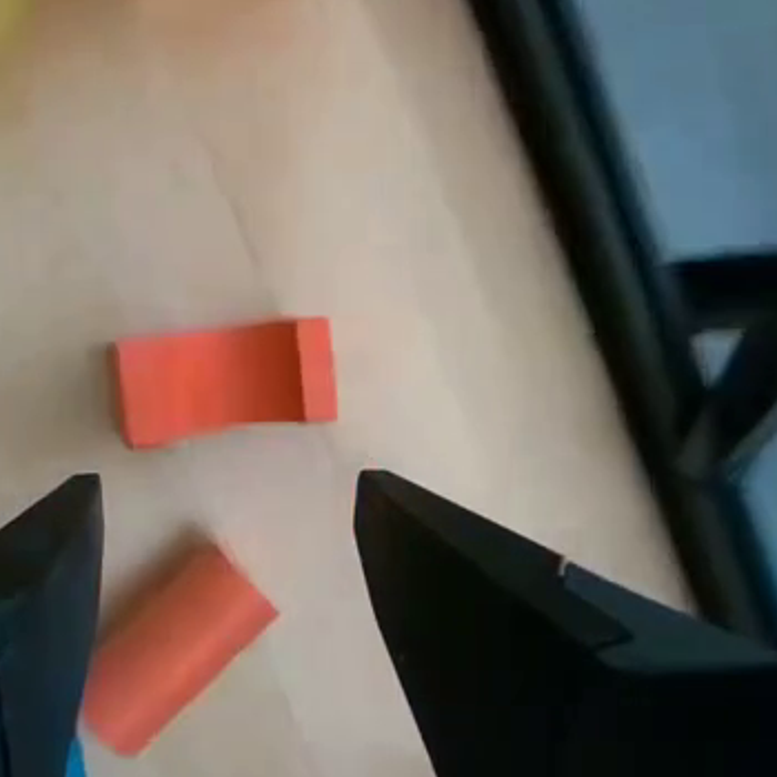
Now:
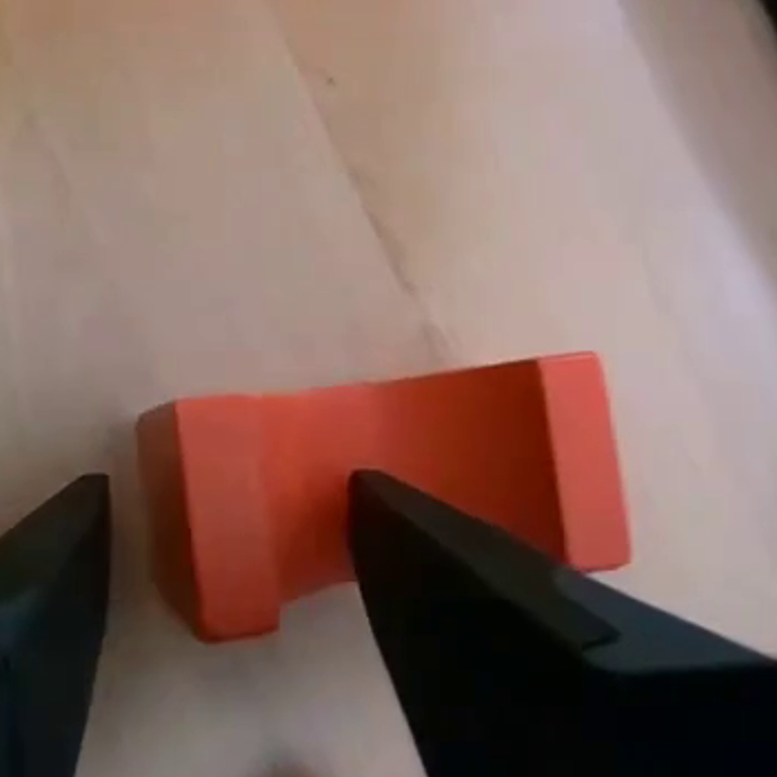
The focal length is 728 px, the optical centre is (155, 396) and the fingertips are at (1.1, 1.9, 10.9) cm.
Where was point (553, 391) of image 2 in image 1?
[302, 338]
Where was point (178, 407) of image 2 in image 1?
[119, 345]
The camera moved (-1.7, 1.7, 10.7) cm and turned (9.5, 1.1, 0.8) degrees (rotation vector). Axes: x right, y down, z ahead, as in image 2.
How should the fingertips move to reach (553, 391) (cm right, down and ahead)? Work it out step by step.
Match in image 1: (302, 338)
Lens distortion: small
Corrected for the turn = (302, 338) rotated by (-9.5, -1.1, -0.8) degrees = (288, 457)
Shift in x = 288 − 553 = -265 px
Pixels from centre = 288 − 155 = 133 px
Depth = (focal length × move right − pixels from centre × move ahead) / shift = (728 × (-1.7) − 133 × 10.7) / (-265) = (-1237.6 − 1423.1) / (-265) = -2660.7 / (-265) = 10.0 cm
Right of the camera = (x − centre x) × depth / focal length = (553 − 155) × 10.0 / 728 = 5.5 cm
Down from the camera = (y − centre y) × depth / focal length = (391 − 396) × 10.0 / 728 = -0.1 cm
Offset = (right, down, depth) − fingertips = (5.5, -0.1, 10.0) − (1.1, 1.9, 10.9) = (4.4, -2.0, -0.9) cm
Between the fingers? no
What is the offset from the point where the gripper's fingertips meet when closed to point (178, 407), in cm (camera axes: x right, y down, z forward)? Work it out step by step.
Match in image 1: (119, 345)
Lens distortion: small
Corrected for the turn = (119, 345) rotated by (-9.5, -1.1, -0.8) degrees = (105, 467)
Shift in x = 105 − 178 = -73 px
Pixels from centre = 105 − 155 = -50 px
Depth = (focal length × move right − pixels from centre × move ahead) / shift = (728 × (-1.7) − (-50) × 10.7) / (-73) = (-1237.6 − (-535)) / (-73) = -702.6 / (-73) = 9.6 cm
Right of the camera = (x − centre x) × depth / focal length = (178 − 155) × 9.6 / 728 = 0.3 cm
Down from the camera = (y − centre y) × depth / focal length = (407 − 396) × 9.6 / 728 = 0.1 cm
Offset = (right, down, depth) − fingertips = (0.3, 0.1, 9.6) − (1.1, 1.9, 10.9) = (-0.8, -1.8, -1.3) cm
Between the fingers? no
